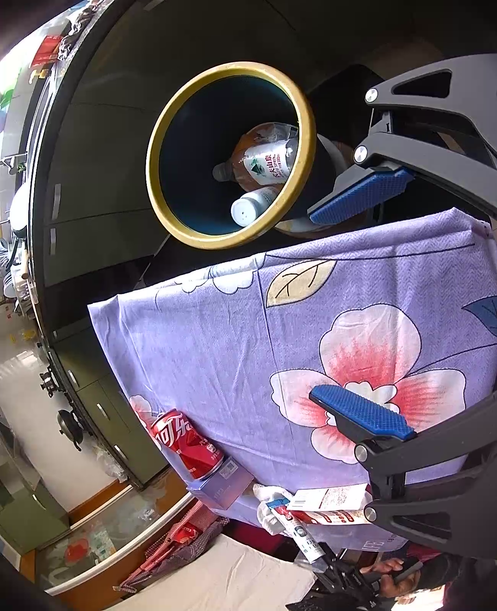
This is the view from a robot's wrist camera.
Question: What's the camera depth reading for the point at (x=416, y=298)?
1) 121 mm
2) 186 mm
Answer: 1

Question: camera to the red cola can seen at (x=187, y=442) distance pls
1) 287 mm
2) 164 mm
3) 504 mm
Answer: 1

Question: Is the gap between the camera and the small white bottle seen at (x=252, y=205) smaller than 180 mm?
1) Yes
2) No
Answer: 2

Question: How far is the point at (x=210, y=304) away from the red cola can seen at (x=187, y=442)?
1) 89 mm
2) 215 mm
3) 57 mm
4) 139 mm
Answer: 2

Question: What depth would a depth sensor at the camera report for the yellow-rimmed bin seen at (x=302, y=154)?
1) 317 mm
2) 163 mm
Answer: 2

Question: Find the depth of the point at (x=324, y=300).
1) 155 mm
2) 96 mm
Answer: 1

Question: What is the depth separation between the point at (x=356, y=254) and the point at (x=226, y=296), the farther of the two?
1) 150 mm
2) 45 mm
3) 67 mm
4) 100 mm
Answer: 3

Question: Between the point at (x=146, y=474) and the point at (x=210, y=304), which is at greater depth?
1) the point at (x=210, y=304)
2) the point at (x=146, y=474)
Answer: 2

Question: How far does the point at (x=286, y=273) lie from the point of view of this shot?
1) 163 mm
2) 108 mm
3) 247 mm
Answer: 1

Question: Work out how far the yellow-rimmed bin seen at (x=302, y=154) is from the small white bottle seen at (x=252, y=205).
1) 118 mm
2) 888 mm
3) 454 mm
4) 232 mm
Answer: 1

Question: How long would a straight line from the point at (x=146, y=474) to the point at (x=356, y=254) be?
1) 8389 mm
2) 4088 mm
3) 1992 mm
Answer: 3

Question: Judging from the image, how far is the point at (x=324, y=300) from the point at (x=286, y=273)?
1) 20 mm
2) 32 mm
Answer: 2

